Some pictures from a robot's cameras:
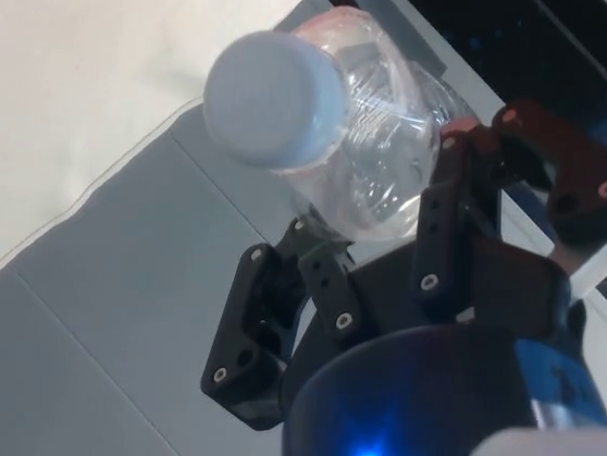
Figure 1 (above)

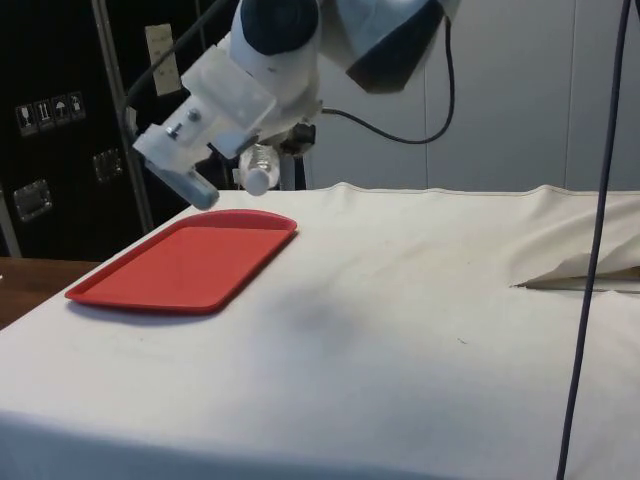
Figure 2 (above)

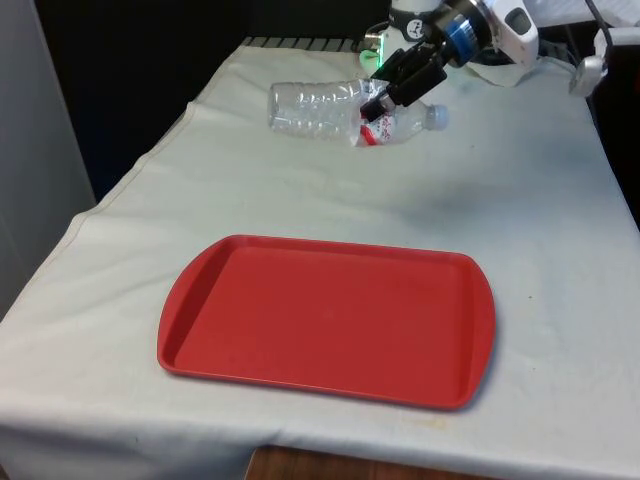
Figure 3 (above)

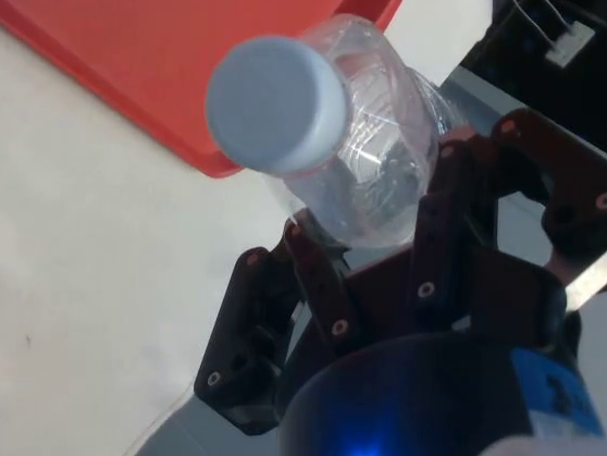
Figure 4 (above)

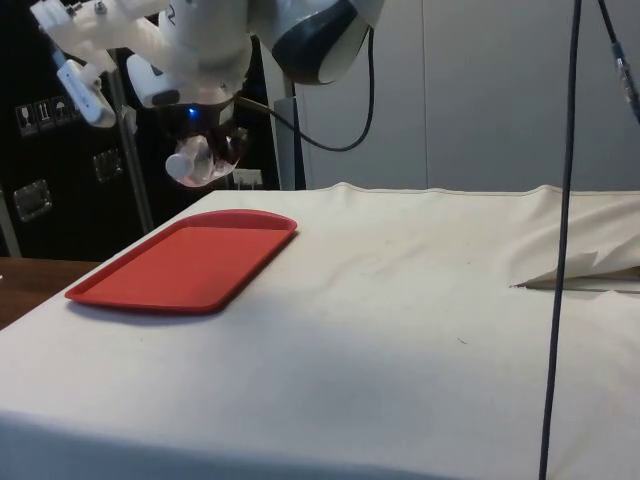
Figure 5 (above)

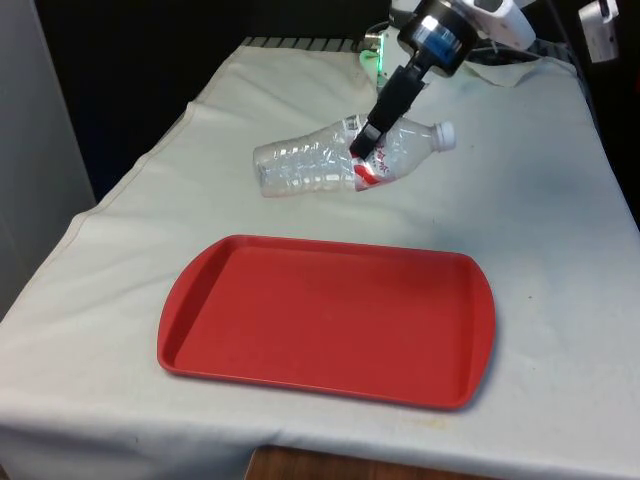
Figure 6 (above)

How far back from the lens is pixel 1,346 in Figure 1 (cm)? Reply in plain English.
Pixel 1,346 in Figure 1 sits about 116.4 cm away.
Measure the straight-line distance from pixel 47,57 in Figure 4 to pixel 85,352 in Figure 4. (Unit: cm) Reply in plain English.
approx 28.0 cm
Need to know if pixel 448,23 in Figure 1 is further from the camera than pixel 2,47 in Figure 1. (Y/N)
Y
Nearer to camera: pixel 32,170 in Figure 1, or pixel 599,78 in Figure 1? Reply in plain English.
Pixel 32,170 in Figure 1 is closer to the camera.
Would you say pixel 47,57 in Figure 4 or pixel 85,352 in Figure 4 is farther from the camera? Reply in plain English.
Pixel 85,352 in Figure 4 is the farther one.
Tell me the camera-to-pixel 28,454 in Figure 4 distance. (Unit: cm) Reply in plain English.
The camera is 57.0 cm from pixel 28,454 in Figure 4.
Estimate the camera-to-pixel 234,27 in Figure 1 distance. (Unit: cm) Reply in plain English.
Close to 62.0 cm.
